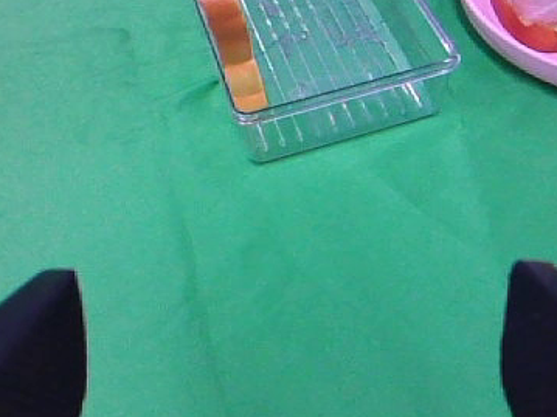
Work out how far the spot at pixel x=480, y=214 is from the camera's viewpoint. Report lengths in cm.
41.9

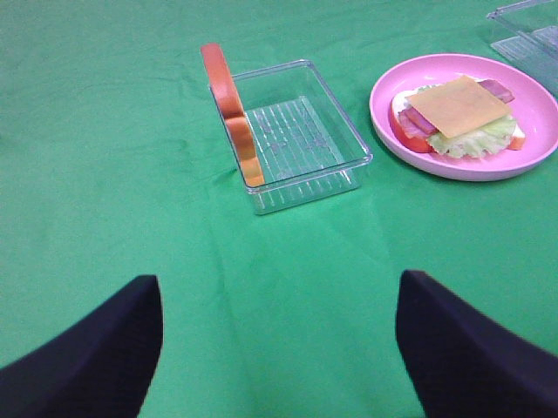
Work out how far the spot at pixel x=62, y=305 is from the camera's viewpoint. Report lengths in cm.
39.2

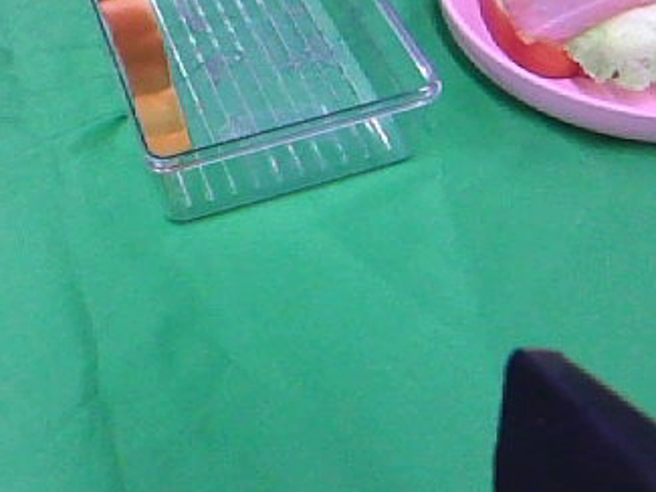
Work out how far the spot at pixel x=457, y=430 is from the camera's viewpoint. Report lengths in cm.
39.2

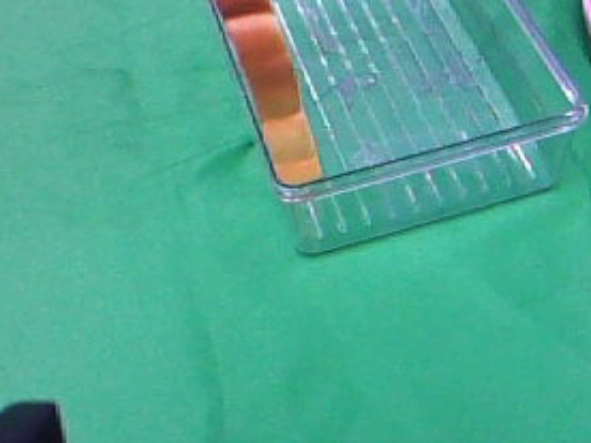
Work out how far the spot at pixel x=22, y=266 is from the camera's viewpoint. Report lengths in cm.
45.9

